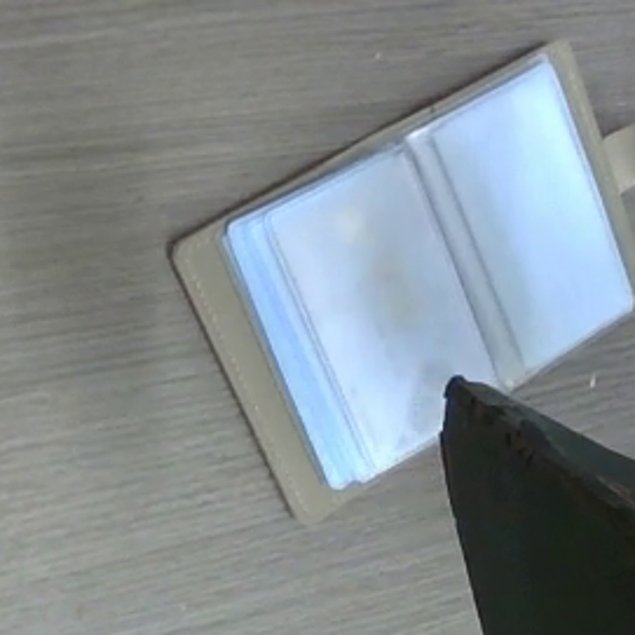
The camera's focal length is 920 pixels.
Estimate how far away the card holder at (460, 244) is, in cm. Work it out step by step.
Physical span ≈ 9.9 cm
Edge pixels: (403, 121), (541, 369)
Span in the image = √((541 - 403)² + (369 - 121)²) = 284 px
Distance = focal length · physical span / span in the image = 920 · 9.9 / 284 = 32.1 cm
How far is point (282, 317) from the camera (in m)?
0.284
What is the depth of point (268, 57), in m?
0.286
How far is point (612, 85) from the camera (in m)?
0.329
